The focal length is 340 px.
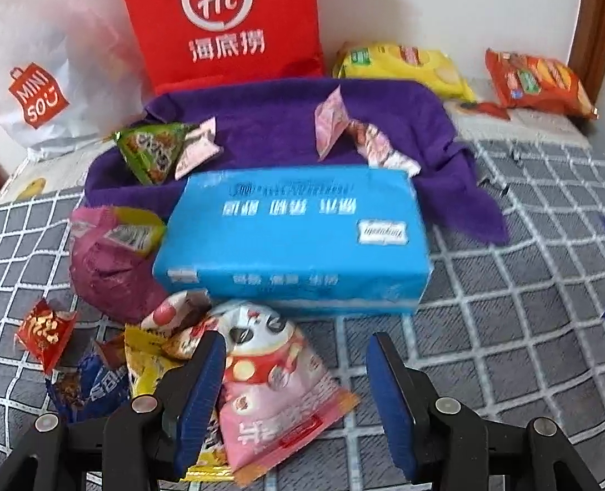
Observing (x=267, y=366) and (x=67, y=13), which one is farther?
(x=67, y=13)

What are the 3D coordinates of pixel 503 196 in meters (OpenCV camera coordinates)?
(0.180, -0.045, 0.268)

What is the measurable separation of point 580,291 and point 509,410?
0.389 feet

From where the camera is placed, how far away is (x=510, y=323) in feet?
0.64

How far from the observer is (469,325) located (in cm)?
19.9

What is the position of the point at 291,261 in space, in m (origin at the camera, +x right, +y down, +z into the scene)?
(-0.005, 0.008, 0.176)

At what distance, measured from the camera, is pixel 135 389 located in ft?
0.45

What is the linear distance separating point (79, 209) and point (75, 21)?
0.28 m

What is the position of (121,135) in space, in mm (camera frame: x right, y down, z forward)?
(-164, -101, 270)

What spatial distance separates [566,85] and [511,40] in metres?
0.12

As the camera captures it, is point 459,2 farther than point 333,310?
Yes

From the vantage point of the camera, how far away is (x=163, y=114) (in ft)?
1.25

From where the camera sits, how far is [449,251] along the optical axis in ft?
0.78

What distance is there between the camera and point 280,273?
0.18m

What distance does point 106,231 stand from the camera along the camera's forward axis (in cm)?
20.2

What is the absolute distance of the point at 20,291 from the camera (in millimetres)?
241

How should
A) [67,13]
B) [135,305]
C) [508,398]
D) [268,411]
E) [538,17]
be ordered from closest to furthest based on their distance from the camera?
[268,411] < [508,398] < [135,305] < [67,13] < [538,17]

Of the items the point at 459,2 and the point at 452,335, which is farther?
the point at 459,2

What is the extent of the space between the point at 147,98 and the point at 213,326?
400 mm

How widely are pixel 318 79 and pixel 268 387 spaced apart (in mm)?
352

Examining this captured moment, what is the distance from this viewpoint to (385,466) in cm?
14.6

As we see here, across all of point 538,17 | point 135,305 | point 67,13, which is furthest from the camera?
point 538,17

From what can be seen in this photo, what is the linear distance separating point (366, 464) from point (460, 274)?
0.469 feet
